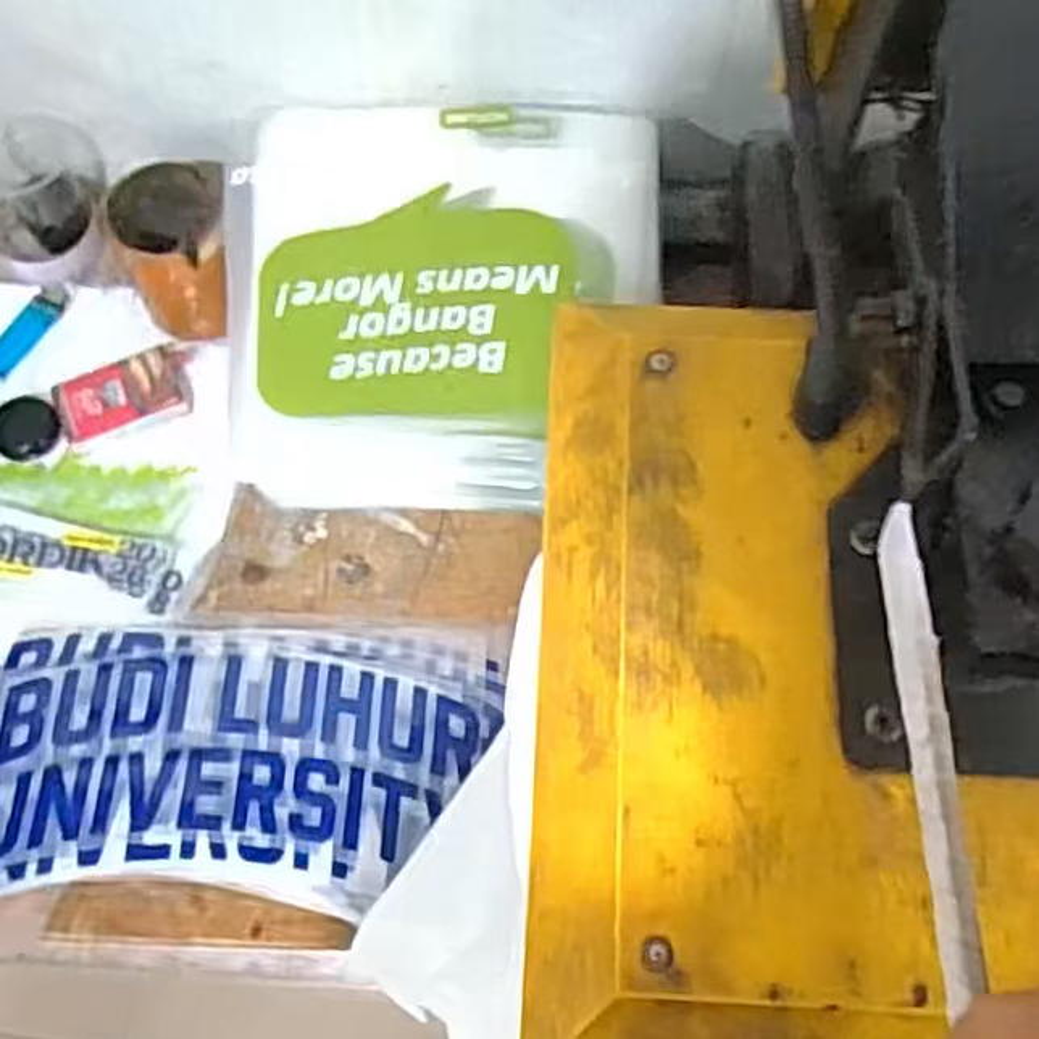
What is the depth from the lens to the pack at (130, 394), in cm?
77.9
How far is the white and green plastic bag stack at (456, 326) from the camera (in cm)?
74.8
